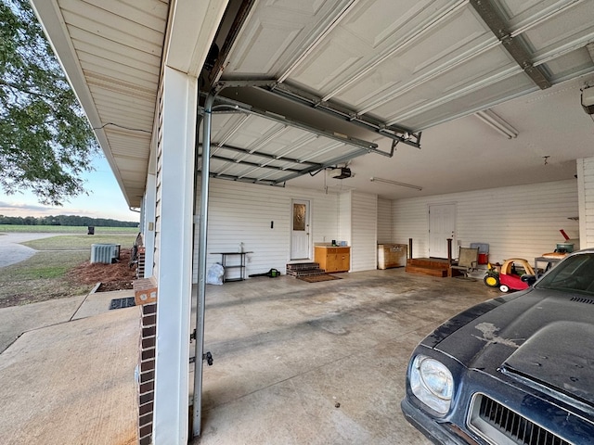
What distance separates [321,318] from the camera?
3615mm

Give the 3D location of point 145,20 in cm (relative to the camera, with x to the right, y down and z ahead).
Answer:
(-84, -112, 129)

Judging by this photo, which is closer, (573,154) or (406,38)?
(406,38)

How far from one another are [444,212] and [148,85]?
31.0 ft

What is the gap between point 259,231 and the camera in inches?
272

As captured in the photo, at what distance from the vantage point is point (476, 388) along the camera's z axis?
1.02 m

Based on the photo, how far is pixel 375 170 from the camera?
5.43m

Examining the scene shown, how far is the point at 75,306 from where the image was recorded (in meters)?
3.96

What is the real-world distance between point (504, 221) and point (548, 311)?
730 cm

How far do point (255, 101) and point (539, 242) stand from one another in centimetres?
839

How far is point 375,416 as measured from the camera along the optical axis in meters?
1.70

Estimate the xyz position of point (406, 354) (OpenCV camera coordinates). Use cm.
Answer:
(119, 145, 254)

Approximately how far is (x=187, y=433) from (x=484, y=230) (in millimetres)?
9135

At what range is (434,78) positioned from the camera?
5.63 feet

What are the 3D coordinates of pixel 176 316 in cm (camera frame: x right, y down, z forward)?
(-71, 55, 137)

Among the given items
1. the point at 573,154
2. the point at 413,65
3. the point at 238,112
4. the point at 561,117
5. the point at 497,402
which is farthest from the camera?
the point at 573,154

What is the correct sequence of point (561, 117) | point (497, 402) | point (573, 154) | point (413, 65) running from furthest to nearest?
point (573, 154)
point (561, 117)
point (413, 65)
point (497, 402)

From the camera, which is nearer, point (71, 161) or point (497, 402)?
point (497, 402)

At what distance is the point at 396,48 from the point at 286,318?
3451mm

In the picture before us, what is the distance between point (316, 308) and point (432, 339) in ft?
9.54

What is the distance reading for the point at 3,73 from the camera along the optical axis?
391 centimetres

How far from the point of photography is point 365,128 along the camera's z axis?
97.2 inches

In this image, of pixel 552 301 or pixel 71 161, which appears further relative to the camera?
pixel 71 161
